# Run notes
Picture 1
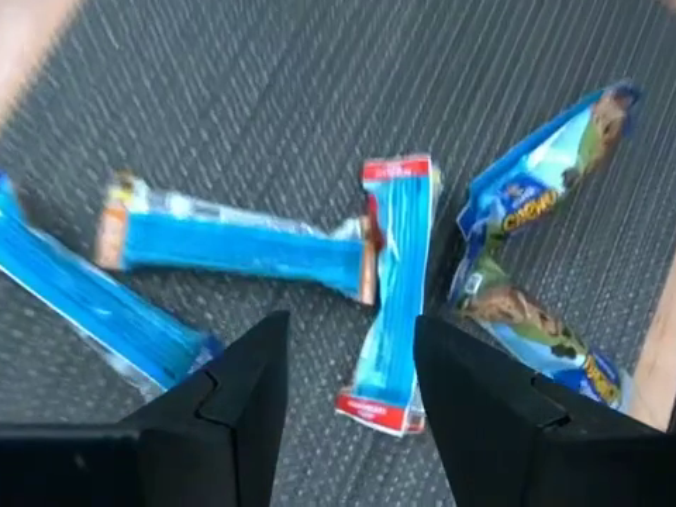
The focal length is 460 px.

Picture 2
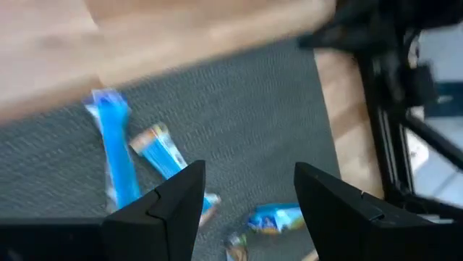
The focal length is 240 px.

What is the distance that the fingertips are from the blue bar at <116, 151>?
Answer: 18.7 centimetres
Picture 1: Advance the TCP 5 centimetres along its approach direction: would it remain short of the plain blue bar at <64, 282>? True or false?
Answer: True
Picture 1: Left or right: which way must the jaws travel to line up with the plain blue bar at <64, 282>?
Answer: Left
